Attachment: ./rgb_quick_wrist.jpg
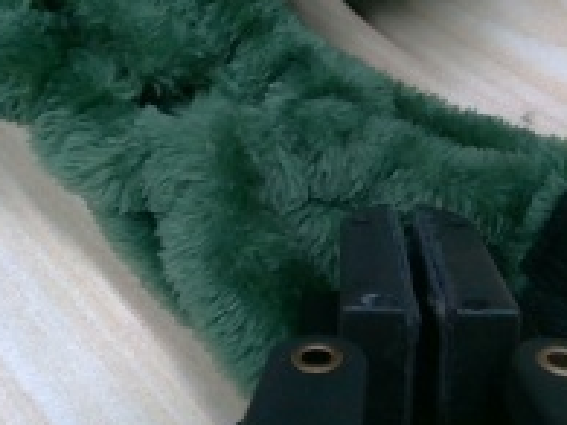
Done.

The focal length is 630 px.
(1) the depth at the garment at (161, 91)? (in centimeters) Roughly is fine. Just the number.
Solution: 11
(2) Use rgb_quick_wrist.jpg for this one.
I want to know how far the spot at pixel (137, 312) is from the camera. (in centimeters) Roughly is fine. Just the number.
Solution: 12
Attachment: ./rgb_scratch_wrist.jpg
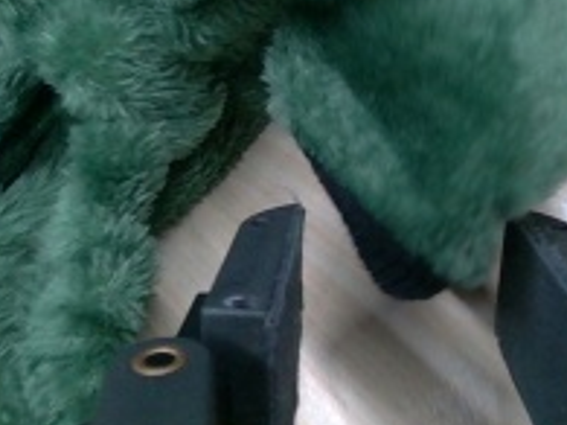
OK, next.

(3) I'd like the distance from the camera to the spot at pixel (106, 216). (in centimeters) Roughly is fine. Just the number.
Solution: 11
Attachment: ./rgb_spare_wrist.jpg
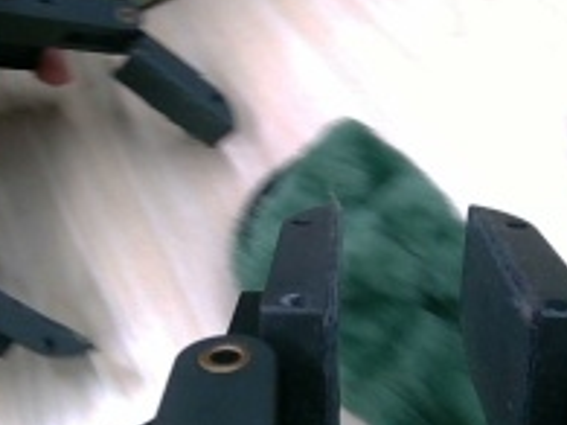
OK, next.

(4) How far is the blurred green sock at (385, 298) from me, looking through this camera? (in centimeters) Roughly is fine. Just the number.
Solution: 16
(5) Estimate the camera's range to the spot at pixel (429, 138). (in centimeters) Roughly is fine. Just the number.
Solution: 21
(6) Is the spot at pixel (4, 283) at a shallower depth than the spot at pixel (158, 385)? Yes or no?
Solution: no
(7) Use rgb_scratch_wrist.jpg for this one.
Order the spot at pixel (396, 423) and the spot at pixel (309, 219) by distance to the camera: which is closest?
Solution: spot at pixel (396, 423)
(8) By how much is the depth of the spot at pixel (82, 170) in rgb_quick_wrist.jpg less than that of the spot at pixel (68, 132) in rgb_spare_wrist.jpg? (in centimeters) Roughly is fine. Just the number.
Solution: 15
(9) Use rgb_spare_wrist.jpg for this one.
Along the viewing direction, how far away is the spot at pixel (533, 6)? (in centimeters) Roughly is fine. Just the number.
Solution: 23
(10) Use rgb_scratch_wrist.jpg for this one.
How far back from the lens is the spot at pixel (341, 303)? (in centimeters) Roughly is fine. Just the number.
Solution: 12
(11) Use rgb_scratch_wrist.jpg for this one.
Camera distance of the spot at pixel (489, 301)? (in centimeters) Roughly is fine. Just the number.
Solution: 11
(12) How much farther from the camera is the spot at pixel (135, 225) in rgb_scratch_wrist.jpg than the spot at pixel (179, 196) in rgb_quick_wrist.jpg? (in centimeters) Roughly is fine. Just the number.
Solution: 3
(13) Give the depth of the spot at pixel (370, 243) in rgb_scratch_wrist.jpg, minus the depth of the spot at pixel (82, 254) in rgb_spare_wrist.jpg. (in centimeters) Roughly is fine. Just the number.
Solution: -11
